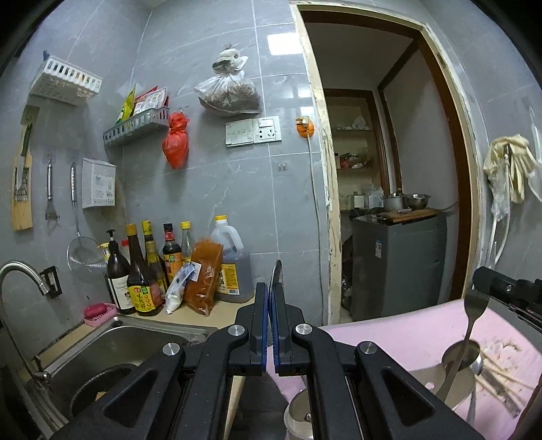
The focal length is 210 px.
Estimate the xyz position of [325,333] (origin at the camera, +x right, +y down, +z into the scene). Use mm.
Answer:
(23, 39, 74)

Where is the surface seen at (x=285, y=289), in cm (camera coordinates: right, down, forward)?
(5.7, 17.3, 66.1)

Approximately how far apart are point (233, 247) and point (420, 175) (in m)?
1.438

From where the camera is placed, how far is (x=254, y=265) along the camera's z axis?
2.156 feet

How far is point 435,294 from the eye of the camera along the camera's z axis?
3.240 ft

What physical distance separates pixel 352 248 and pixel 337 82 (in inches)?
63.06

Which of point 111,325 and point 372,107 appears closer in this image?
point 111,325

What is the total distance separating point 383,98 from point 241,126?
67.30 inches

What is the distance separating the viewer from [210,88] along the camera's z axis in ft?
1.571

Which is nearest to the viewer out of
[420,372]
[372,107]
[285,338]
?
[285,338]

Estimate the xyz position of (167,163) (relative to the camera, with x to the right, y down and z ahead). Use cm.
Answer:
(-34.6, -25.0, 63.2)

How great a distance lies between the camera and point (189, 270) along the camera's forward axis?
543 mm

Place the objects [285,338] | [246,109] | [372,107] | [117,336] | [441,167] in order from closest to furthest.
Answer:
[285,338] < [117,336] < [246,109] < [441,167] < [372,107]

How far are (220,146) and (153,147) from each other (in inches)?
10.57

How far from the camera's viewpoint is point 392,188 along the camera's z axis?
1.644 meters

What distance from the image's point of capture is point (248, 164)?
60.5 centimetres

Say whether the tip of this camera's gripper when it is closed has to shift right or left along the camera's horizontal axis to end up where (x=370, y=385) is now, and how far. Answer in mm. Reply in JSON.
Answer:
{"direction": "right", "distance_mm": 33}

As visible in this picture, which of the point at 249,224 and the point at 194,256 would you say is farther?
the point at 249,224

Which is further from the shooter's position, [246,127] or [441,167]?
[441,167]

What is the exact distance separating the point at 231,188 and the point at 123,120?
1.542ft

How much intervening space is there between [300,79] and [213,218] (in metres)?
0.551

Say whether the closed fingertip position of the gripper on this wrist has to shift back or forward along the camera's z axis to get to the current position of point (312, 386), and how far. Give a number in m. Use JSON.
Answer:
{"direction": "back", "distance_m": 0.075}

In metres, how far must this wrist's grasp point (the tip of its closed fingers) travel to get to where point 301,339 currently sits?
0.061

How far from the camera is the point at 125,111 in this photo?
501 millimetres

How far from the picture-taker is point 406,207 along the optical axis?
1.122m

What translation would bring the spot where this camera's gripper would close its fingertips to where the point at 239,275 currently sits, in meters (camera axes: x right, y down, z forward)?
(-0.077, 0.072, 0.435)

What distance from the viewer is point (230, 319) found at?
49.5cm
